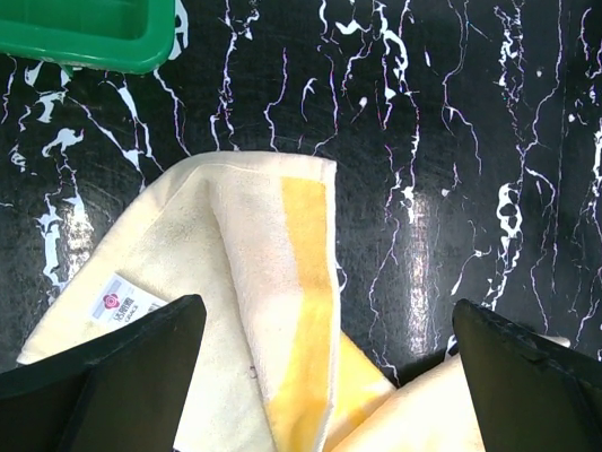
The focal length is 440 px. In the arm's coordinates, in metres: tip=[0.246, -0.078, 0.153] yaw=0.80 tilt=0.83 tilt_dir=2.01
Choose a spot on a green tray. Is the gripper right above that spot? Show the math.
Green tray: at (92, 20)
Spot straight below the gripper: (255, 261)
Offset right in the image ≈ -0.086 m
Offset up in the image ≈ 0.133 m
Image right, in the arm's axes = (cos(yaw), sin(yaw)) = (cos(0.80), sin(0.80)) = (0.697, 0.717)
Image up, in the arm's axes = (-sin(yaw), cos(yaw)) = (-0.717, 0.697)
Move = offset right × image right + offset up × image up = -0.086 × (0.697, 0.717) + 0.133 × (-0.717, 0.697) = (-0.155, 0.031) m
New position = tip + move = (0.246, -0.078) + (-0.155, 0.031) = (0.091, -0.047) m
Distance to move = √((-0.155)² + 0.031²) = 0.158 m
Lined up (within 0.02 m)? 0.158 ≥ 0.02, so no
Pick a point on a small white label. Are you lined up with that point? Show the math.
Small white label: at (122, 303)
Spot straight below the gripper: (255, 261)
Offset right in the image ≈ -0.075 m
Offset up in the image ≈ -0.023 m
Image right, in the arm's axes = (cos(yaw), sin(yaw)) = (cos(0.80), sin(0.80)) = (0.697, 0.717)
Image up, in the arm's axes = (-sin(yaw), cos(yaw)) = (-0.717, 0.697)
Move = offset right × image right + offset up × image up = -0.075 × (0.697, 0.717) + (-0.023) × (-0.717, 0.697) = (-0.036, -0.070) m
New position = tip + move = (0.246, -0.078) + (-0.036, -0.070) = (0.210, -0.148) m
Distance to move = √((-0.036)² + (-0.070)²) = 0.079 m
Lined up (within 0.02 m)? 0.079 ≥ 0.02, so no
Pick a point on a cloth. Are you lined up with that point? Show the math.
Cloth: at (293, 415)
Spot straight below the gripper: (255, 261)
Offset right in the image ≈ 0.025 m
Offset up in the image ≈ -0.103 m
Image right, in the arm's axes = (cos(yaw), sin(yaw)) = (cos(0.80), sin(0.80)) = (0.697, 0.717)
Image up, in the arm's axes = (-sin(yaw), cos(yaw)) = (-0.717, 0.697)
Move = offset right × image right + offset up × image up = 0.025 × (0.697, 0.717) + (-0.103) × (-0.717, 0.697) = (0.091, -0.054) m
New position = tip + move = (0.246, -0.078) + (0.091, -0.054) = (0.337, -0.132) m
Distance to move = √(0.091² + (-0.054)²) = 0.106 m
Lined up (within 0.02 m)? 0.106 ≥ 0.02, so no
